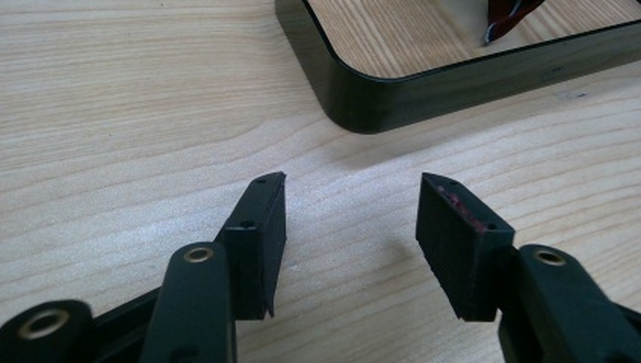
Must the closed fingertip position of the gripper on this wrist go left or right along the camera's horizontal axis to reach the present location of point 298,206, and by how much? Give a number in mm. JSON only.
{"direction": "left", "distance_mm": 17}

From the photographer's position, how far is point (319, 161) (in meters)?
0.125

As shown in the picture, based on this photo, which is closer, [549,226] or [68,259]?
[68,259]

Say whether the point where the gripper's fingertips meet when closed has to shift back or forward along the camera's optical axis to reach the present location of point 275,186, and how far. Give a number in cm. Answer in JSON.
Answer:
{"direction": "back", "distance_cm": 2.7}

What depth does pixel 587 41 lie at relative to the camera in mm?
132

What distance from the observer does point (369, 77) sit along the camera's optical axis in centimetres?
10.6

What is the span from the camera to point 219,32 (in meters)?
0.150

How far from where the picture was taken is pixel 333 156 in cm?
12.7

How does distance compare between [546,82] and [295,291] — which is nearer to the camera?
[295,291]

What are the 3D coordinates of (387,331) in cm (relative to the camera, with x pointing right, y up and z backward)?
(2.1, -4.6, -10.0)

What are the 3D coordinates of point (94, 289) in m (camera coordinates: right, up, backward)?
(-0.067, -0.032, -0.097)

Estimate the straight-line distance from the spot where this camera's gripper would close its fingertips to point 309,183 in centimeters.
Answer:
1.7

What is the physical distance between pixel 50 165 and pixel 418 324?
0.134 meters

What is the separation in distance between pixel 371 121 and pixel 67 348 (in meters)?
0.106

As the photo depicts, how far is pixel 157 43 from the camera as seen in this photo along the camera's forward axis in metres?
0.143

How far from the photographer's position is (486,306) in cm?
7.3

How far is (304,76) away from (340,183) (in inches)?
2.11

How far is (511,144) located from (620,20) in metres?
0.111

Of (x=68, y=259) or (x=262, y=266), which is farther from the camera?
(x=68, y=259)

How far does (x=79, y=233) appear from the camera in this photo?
0.103 meters

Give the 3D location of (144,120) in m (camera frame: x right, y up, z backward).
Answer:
(-0.067, 0.024, -0.125)

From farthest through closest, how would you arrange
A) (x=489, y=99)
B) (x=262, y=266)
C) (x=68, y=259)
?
(x=489, y=99), (x=68, y=259), (x=262, y=266)

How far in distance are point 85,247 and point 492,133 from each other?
0.517ft

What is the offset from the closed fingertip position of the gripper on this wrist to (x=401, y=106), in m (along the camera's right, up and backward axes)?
(0.020, 0.035, -0.006)

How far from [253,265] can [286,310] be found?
37mm

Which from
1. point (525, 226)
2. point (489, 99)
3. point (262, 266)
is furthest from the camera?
point (489, 99)

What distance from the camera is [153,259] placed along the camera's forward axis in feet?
0.336
